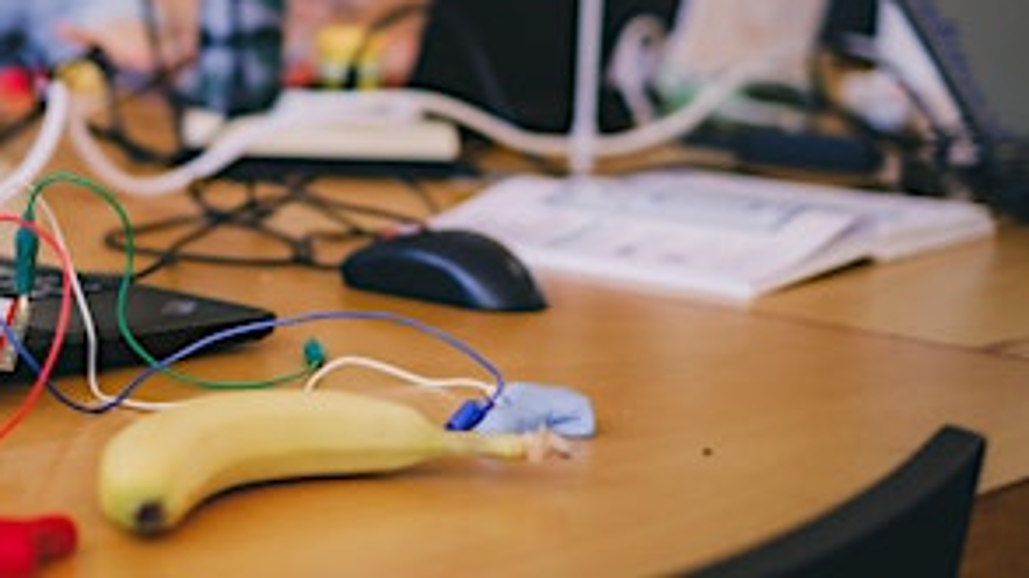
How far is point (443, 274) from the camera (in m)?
1.451
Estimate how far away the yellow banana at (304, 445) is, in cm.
99.5
